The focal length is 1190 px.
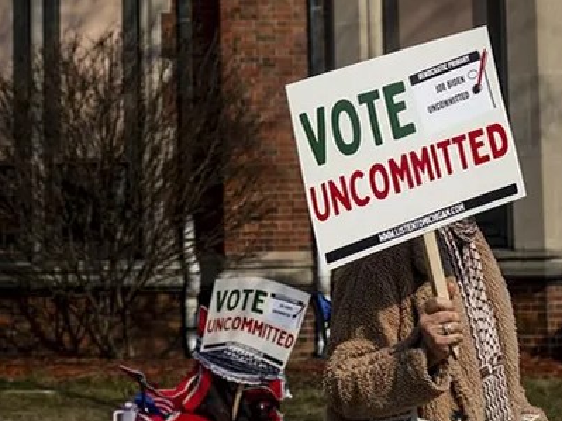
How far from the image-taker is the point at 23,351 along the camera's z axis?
1298 cm

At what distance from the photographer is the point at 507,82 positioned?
1186cm

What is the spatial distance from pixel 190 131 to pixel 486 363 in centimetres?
939

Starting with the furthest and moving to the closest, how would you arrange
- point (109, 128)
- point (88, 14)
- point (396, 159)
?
point (88, 14), point (109, 128), point (396, 159)

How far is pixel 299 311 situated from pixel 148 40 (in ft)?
25.6

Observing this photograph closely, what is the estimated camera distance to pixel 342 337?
2.67 meters

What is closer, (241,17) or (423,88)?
(423,88)

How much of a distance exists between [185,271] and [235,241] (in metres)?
0.65

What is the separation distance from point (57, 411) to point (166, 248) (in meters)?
3.10

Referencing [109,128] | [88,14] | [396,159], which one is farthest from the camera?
[88,14]

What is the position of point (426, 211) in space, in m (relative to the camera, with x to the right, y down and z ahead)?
(0.32, 0.00, 2.68)

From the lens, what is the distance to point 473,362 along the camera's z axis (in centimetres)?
266

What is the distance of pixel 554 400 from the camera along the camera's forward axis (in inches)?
376

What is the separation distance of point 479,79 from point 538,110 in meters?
9.11

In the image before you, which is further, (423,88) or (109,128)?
(109,128)

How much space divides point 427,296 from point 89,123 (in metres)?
9.40

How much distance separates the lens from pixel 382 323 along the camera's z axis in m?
2.63

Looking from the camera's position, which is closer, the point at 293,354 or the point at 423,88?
the point at 423,88

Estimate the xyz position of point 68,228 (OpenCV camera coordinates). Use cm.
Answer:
(-216, 19, 1194)

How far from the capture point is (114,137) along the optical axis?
38.3 ft

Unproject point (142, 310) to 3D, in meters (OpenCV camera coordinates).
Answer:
(-1.53, 1.11, 13.07)

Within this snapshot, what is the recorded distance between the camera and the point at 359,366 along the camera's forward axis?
257 cm

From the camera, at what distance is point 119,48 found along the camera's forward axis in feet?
40.8
